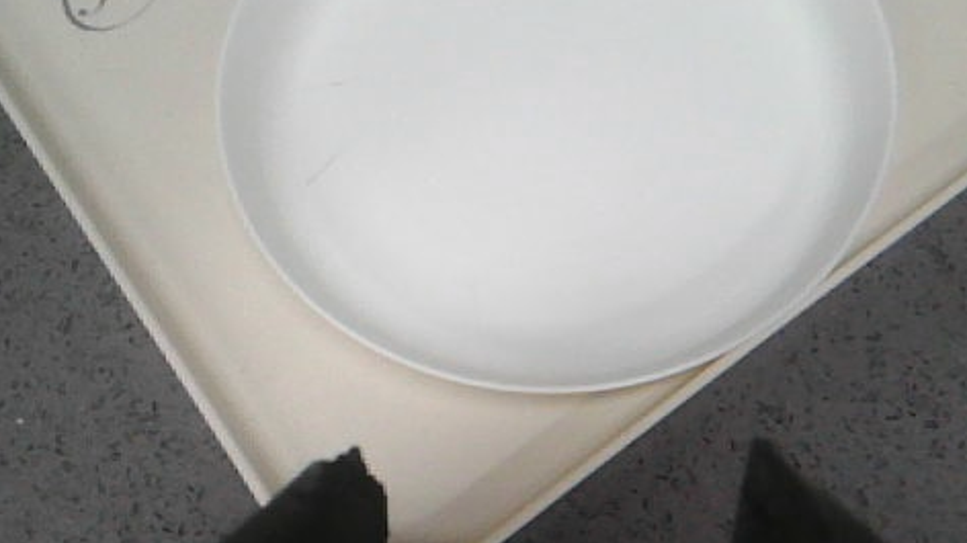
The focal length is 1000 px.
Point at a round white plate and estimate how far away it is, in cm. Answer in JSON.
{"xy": [558, 109], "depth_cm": 29.1}
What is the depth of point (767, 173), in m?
0.281
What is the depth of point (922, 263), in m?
0.272
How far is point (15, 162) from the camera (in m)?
0.292
